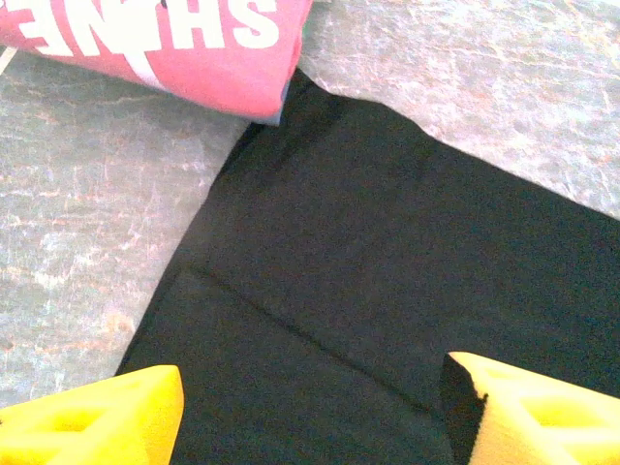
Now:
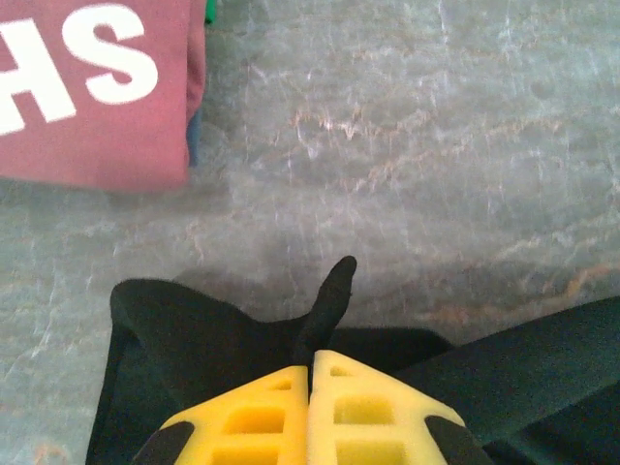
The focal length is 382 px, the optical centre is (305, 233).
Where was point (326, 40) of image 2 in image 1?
[373, 70]
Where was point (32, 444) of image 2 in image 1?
[108, 315]
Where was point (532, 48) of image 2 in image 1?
[515, 99]
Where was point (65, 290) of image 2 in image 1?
[158, 205]
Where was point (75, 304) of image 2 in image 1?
[163, 216]
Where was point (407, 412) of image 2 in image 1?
on the gripper
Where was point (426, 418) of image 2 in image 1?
on the gripper
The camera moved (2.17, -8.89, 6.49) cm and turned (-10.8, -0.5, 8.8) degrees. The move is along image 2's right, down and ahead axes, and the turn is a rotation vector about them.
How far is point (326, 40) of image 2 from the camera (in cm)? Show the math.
Match in image 1: (373, 70)
Lens distortion: small
Corrected for the turn = (373, 70) rotated by (10.8, 0.5, -8.8) degrees = (350, -34)
Parallax in y = -34 - 40 = -74 px
Pixels from centre = -34 - 233 = -267 px
Depth = (focal length * move down - pixels from centre * move ahead) / parallax = (382 * (-8.89) - (-267) * 6.49) / (-74) = (-3395.98 - (-1732.83)) / (-74) = -1663.15 / (-74) = 22.5 cm
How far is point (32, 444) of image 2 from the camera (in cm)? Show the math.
Match in image 1: (108, 315)
Lens distortion: small
Corrected for the turn = (108, 315) rotated by (10.8, 0.5, -8.8) degrees = (127, 270)
Parallax in y = 270 - 444 = -174 px
Pixels from centre = 270 - 233 = 37 px
Depth = (focal length * move down - pixels from centre * move ahead) / parallax = (382 * (-8.89) - 37 * 6.49) / (-174) = (-3395.98 - 240.13) / (-174) = -3636.11 / (-174) = 20.9 cm
